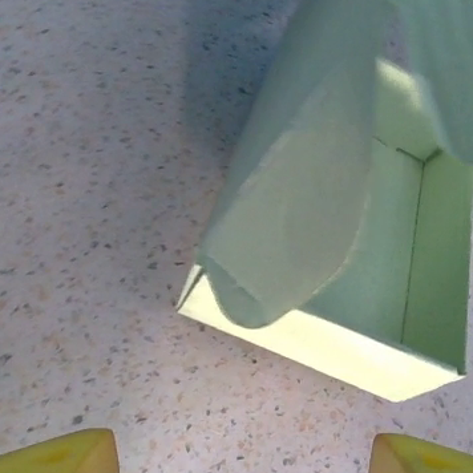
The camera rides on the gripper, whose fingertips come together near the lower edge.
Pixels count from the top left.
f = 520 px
1. Which way to the paper box at column 332, row 262 from the tool tip, left or right?
[A] left
[B] right
B
2. With 2 in more along my pointing direction, would I still be short of the paper box at column 332, row 262?
[A] Yes
[B] No
B
